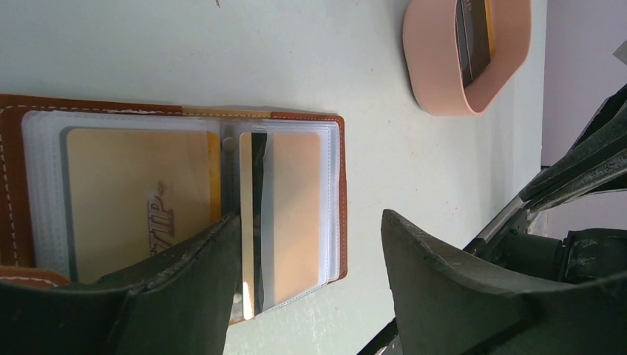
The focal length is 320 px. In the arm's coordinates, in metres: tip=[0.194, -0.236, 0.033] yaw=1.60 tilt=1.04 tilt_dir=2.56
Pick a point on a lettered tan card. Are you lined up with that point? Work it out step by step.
Lettered tan card: pixel (134, 200)
Spot straight below the gripper: (288, 211)
Offset right in the image ≈ -0.071 m
Offset up in the image ≈ 0.014 m
Image right, in the arm's axes = (cos(yaw), sin(yaw)) = (cos(1.60), sin(1.60)) = (-0.029, 1.000)
Image up, in the arm's axes = (-sin(yaw), cos(yaw)) = (-1.000, -0.029)
Move = offset right × image right + offset up × image up = -0.071 × (-0.029, 1.000) + 0.014 × (-1.000, -0.029) = (-0.012, -0.071) m
Goal = tip + move = (0.194, -0.236) + (-0.012, -0.071) = (0.182, -0.307) m
Length of the move = √((-0.012)² + (-0.071)²) = 0.072 m
Lined up (within 0.02 m)? 0.072 ≥ 0.02, so no
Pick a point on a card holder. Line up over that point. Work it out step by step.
Card holder: pixel (342, 192)
Spot straight below the gripper: (288, 211)
Offset right in the image ≈ 0.050 m
Offset up in the image ≈ 0.004 m
Image right, in the arm's axes = (cos(yaw), sin(yaw)) = (cos(1.60), sin(1.60)) = (-0.029, 1.000)
Image up, in the arm's axes = (-sin(yaw), cos(yaw)) = (-1.000, -0.029)
Move = offset right × image right + offset up × image up = 0.050 × (-0.029, 1.000) + 0.004 × (-1.000, -0.029) = (-0.005, 0.050) m
Goal = tip + move = (0.194, -0.236) + (-0.005, 0.050) = (0.189, -0.186) m
Length of the move = √((-0.005)² + 0.050²) = 0.050 m
Lined up before moving (within 0.02 m)? 0.050 ≥ 0.02, so no
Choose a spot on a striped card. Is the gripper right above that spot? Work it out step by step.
Striped card: pixel (285, 214)
Spot straight below the gripper: (288, 211)
Offset right in the image ≈ -0.002 m
Offset up in the image ≈ -0.002 m
Image right, in the arm's axes = (cos(yaw), sin(yaw)) = (cos(1.60), sin(1.60)) = (-0.029, 1.000)
Image up, in the arm's axes = (-sin(yaw), cos(yaw)) = (-1.000, -0.029)
Move = offset right × image right + offset up × image up = -0.002 × (-0.029, 1.000) + (-0.002) × (-1.000, -0.029) = (0.002, -0.002) m
Goal = tip + move = (0.194, -0.236) + (0.002, -0.002) = (0.196, -0.238) m
Length of the move = √(0.002² + (-0.002)²) = 0.003 m
Lined up (within 0.02 m)? 0.003 < 0.02, so yes
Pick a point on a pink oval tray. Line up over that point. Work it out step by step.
Pink oval tray: pixel (432, 66)
Spot straight below the gripper: (288, 211)
Offset right in the image ≈ 0.121 m
Offset up in the image ≈ 0.089 m
Image right, in the arm's axes = (cos(yaw), sin(yaw)) = (cos(1.60), sin(1.60)) = (-0.029, 1.000)
Image up, in the arm's axes = (-sin(yaw), cos(yaw)) = (-1.000, -0.029)
Move = offset right × image right + offset up × image up = 0.121 × (-0.029, 1.000) + 0.089 × (-1.000, -0.029) = (-0.093, 0.118) m
Goal = tip + move = (0.194, -0.236) + (-0.093, 0.118) = (0.101, -0.118) m
Length of the move = √((-0.093)² + 0.118²) = 0.150 m
Lined up before moving (within 0.02 m)? 0.150 ≥ 0.02, so no
